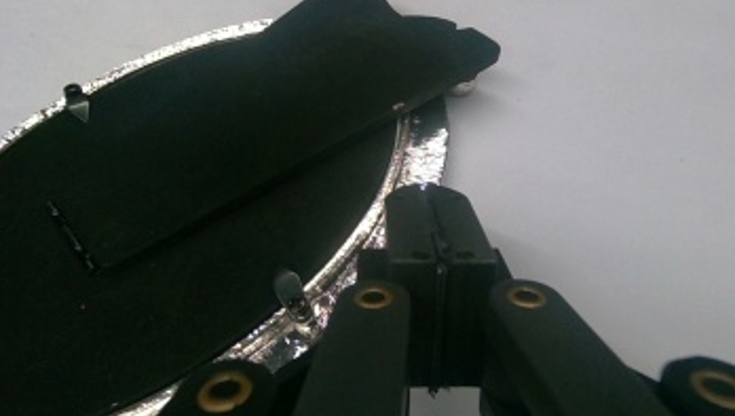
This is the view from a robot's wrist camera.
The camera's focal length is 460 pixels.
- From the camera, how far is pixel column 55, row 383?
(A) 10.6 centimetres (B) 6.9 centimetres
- A
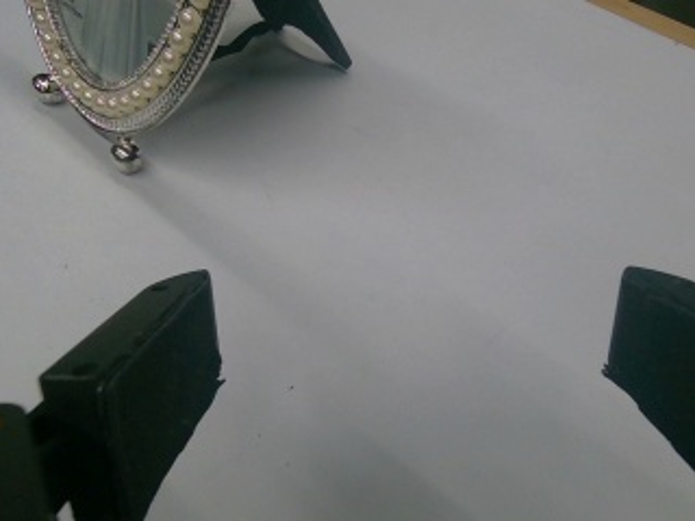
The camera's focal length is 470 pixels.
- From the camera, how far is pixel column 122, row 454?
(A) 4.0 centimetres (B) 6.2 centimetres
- B
